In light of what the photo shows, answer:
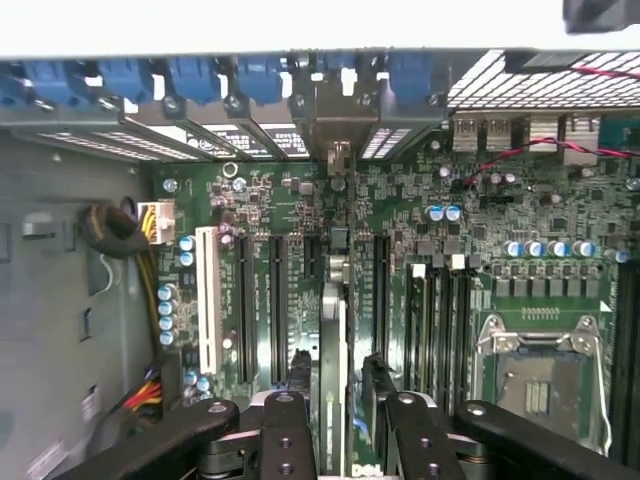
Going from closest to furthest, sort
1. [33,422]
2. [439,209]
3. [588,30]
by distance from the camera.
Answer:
[588,30], [33,422], [439,209]

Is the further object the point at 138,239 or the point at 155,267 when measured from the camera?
the point at 155,267

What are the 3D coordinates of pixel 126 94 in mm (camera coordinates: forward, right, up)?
(116, -57, 45)

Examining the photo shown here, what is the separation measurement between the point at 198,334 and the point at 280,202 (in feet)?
0.32

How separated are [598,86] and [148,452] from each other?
196 mm

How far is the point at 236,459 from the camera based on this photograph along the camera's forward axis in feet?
0.30

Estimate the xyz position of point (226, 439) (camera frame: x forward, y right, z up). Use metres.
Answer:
(0.091, -0.022, -0.045)

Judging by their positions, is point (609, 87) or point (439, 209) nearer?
point (609, 87)

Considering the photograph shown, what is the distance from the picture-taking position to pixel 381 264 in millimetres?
232

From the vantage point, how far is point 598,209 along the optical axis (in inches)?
8.97

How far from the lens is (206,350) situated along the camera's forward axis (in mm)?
231

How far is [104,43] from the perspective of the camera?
8.3cm

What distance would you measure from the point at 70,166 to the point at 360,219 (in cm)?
14.9

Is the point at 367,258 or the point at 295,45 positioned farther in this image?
the point at 367,258

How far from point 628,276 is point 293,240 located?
199 mm

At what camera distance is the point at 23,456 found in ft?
0.49

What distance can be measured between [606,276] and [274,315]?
19.9 cm

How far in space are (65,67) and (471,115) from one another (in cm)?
17.3

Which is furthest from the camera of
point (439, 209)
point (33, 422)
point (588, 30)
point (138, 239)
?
point (439, 209)

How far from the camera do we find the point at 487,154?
22.5cm

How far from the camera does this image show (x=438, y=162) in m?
0.23

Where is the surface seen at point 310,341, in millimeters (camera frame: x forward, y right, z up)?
(241, -5, -59)

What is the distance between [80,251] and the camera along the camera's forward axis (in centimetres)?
18.1
